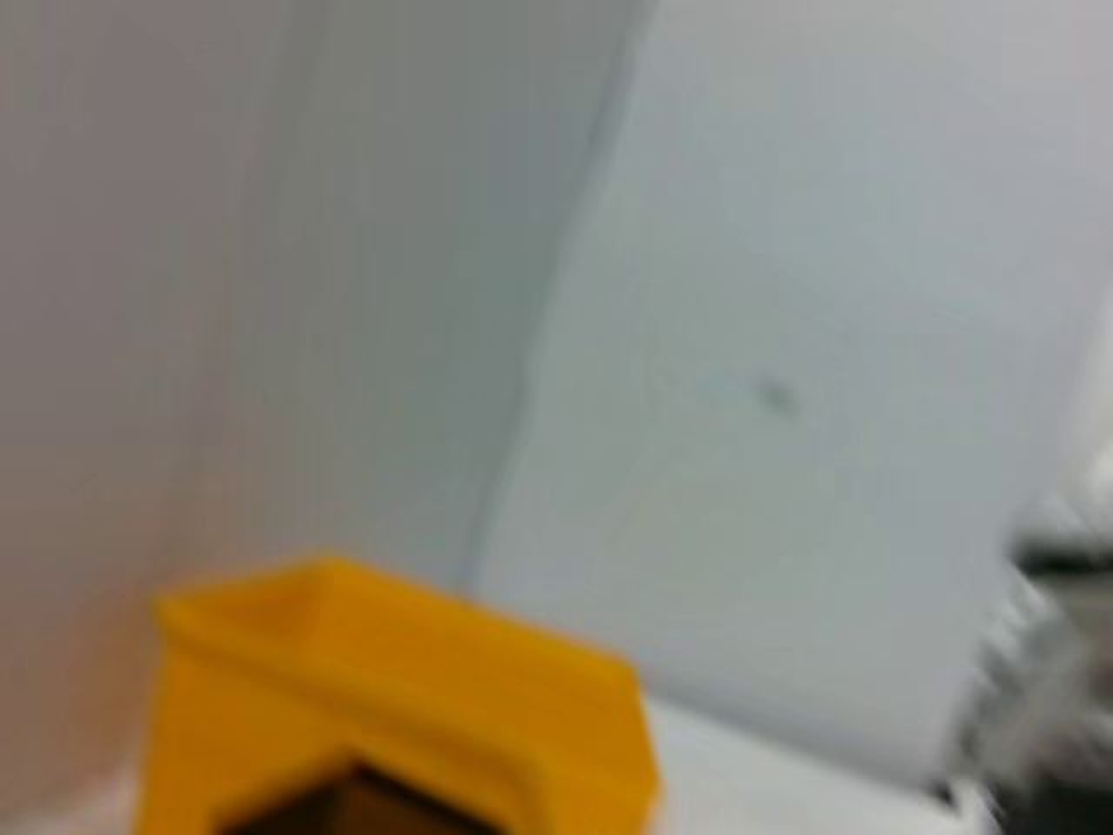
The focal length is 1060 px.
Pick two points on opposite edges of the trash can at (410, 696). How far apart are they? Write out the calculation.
Physical size ~ 22.5 cm
Opposite edges: (153, 696), (639, 696)
Apparent size = 639 - 153 = 486 px
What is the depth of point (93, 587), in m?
0.475
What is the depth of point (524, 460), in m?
0.882
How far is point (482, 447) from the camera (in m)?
0.852
